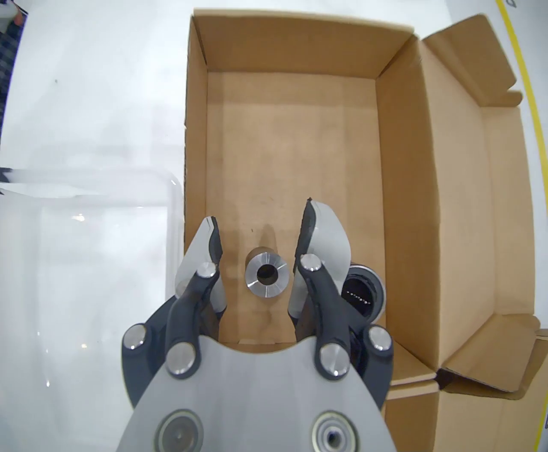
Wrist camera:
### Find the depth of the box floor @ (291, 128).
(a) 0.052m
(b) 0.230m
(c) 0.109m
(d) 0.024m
b

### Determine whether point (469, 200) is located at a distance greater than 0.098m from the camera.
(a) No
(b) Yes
b

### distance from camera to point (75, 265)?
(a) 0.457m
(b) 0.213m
b

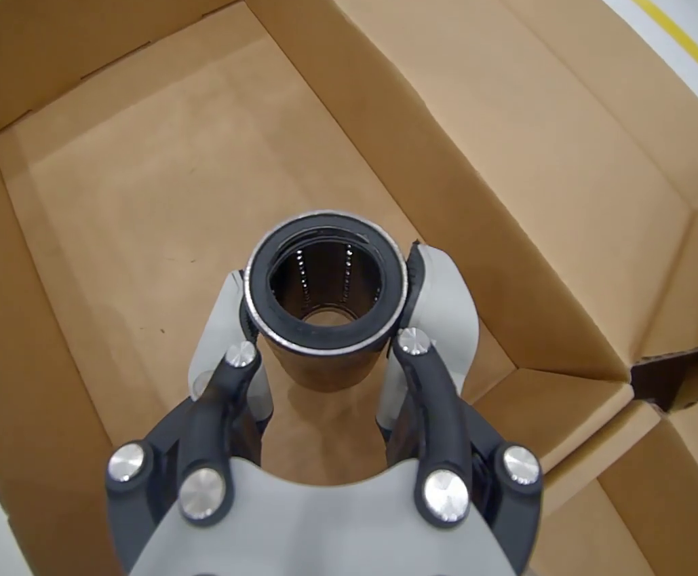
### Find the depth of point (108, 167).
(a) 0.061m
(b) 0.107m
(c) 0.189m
c

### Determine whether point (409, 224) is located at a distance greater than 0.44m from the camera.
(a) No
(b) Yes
a

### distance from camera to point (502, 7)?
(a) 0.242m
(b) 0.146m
a

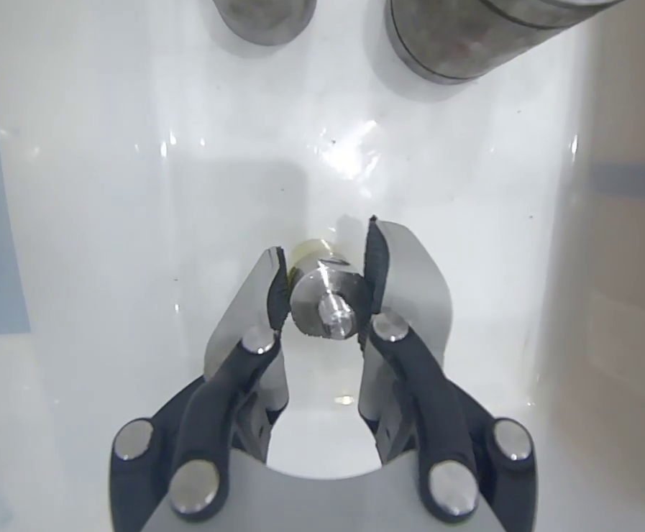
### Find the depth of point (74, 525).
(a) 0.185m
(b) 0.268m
a

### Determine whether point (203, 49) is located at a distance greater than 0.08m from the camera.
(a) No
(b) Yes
b

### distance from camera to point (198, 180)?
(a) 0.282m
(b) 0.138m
b

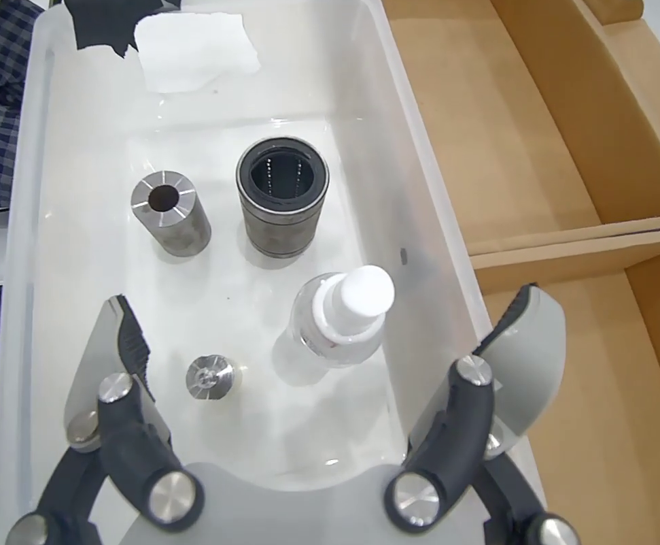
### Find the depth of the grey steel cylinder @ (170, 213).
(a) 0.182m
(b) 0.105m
a

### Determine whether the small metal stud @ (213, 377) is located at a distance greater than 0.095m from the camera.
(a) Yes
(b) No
a

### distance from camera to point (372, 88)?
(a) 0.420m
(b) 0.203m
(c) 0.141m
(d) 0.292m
b

